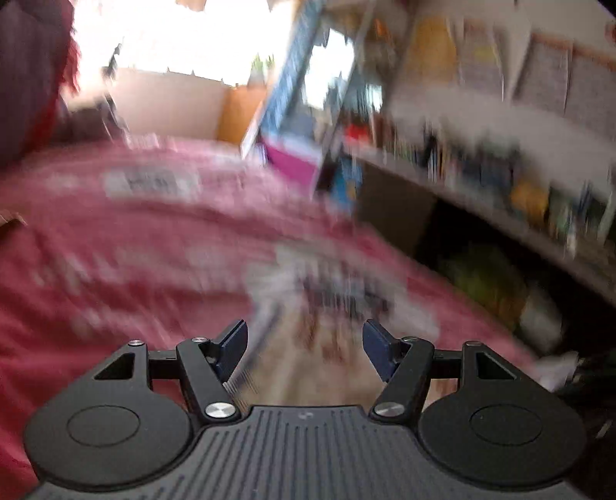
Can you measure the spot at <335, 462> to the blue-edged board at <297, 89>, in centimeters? 221.2
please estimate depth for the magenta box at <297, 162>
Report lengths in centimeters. 187.8
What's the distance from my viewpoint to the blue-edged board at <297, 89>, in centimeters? 186.1
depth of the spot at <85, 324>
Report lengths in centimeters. 16.7
